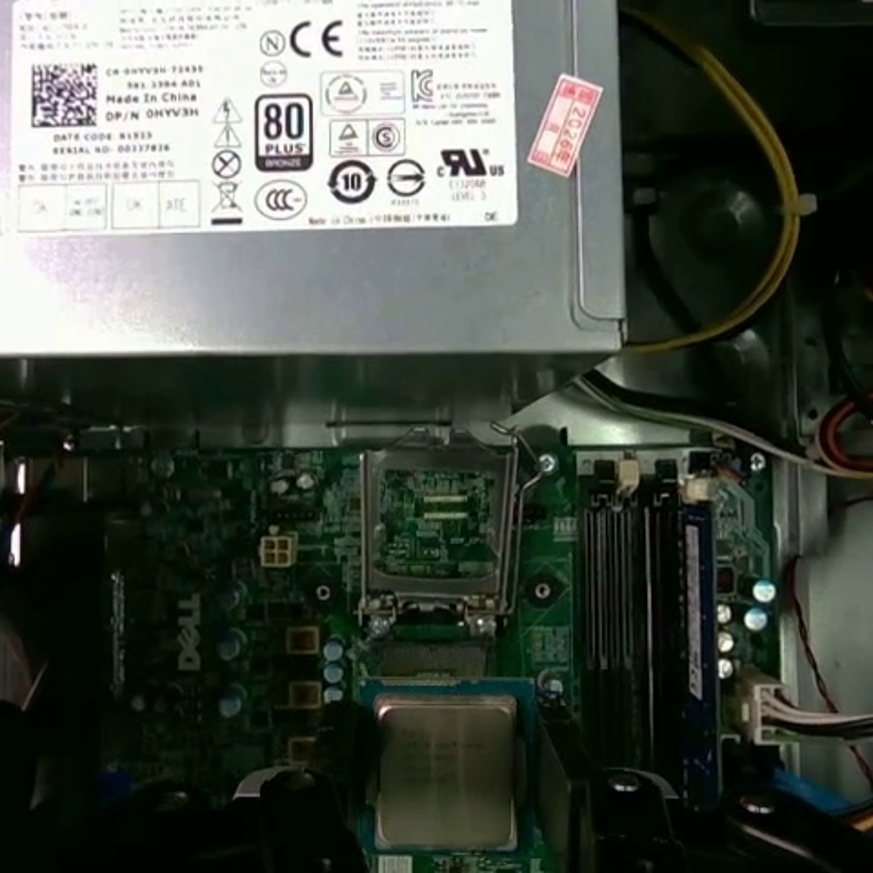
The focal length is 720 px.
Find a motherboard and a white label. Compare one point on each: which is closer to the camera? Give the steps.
Motherboard: pixel (424, 582), depth: about 24.5 cm
White label: pixel (173, 117), depth: about 11.0 cm
Comparison: 11.0 < 24.5
Closer to the camera: white label
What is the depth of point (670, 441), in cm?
25.6
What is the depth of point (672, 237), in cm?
26.3
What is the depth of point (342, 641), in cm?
24.4
